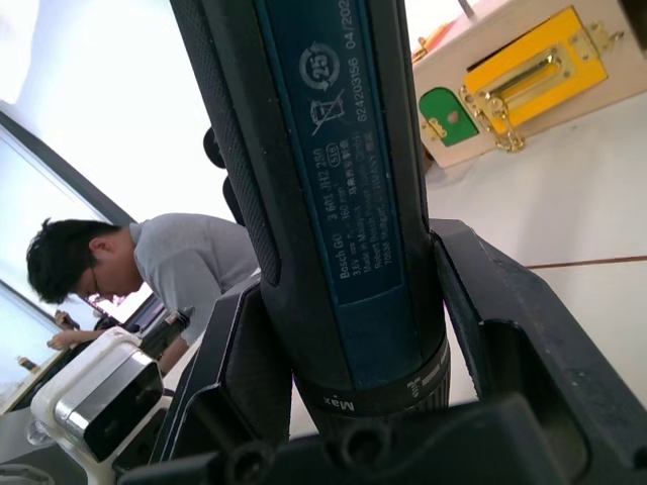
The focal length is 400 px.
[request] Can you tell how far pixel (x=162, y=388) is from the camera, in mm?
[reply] approximately 180 mm
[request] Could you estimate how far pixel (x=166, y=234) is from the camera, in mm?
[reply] approximately 966 mm
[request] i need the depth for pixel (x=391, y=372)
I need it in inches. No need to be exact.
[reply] approximately 3 in
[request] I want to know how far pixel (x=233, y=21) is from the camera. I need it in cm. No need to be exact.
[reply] approximately 5 cm
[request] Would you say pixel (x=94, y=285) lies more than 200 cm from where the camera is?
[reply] no
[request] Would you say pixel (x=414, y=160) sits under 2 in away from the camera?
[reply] no
